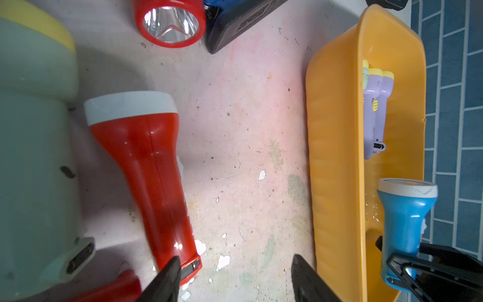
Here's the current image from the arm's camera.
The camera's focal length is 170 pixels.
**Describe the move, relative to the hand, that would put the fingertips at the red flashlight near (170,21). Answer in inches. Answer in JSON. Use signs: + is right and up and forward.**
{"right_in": -1.7, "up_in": 4.5, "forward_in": 2.8}

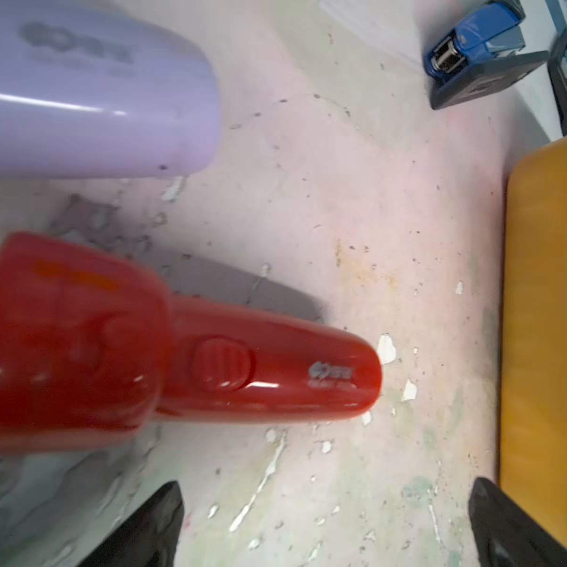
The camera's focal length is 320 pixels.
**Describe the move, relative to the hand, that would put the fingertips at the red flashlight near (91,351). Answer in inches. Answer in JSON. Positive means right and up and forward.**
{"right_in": -1.8, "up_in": 2.0, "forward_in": -0.4}

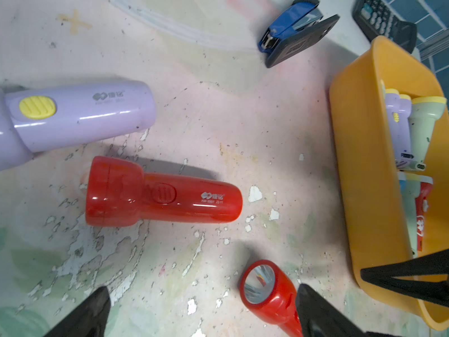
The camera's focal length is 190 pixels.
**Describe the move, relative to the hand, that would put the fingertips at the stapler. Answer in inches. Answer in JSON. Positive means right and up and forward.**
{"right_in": 5.1, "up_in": 5.7, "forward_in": 10.1}

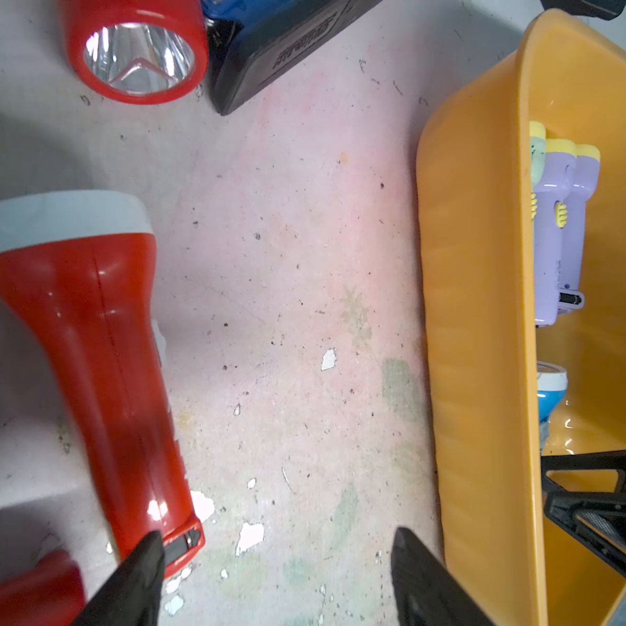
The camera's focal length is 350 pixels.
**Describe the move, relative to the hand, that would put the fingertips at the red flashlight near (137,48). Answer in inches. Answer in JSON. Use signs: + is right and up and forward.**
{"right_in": -1.7, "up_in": 4.5, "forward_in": 3.0}

